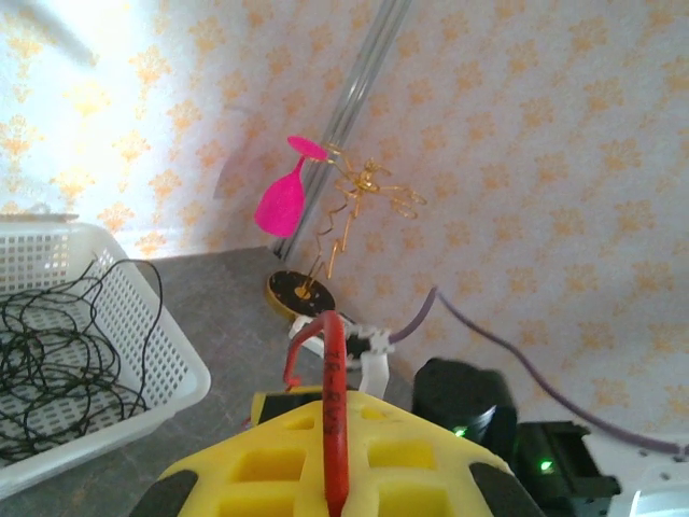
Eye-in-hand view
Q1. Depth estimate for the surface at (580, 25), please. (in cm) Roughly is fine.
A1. Roughly 64 cm from the viewpoint.

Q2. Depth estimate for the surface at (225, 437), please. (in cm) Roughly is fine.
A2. Roughly 56 cm from the viewpoint.

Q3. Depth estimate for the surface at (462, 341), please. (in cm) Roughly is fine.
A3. Roughly 82 cm from the viewpoint.

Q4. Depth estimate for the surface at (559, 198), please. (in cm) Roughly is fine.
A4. Roughly 69 cm from the viewpoint.

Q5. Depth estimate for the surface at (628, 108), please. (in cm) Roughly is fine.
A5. Roughly 62 cm from the viewpoint.

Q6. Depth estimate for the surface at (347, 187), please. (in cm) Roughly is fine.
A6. Roughly 94 cm from the viewpoint.

